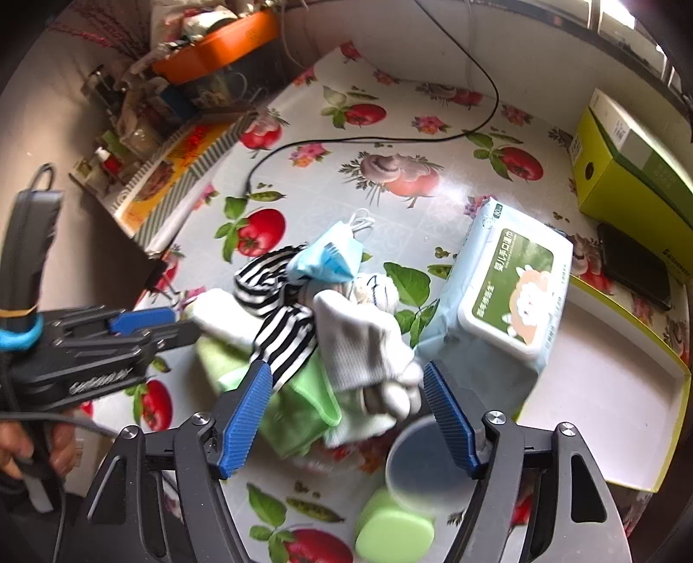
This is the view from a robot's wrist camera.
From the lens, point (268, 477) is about 198 mm away.
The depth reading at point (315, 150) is 335 mm.
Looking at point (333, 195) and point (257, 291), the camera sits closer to point (257, 291).
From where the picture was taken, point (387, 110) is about 349 mm away.
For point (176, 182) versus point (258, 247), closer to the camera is point (258, 247).
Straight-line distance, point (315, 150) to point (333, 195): 100 mm.
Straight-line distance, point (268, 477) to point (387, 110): 508 mm.
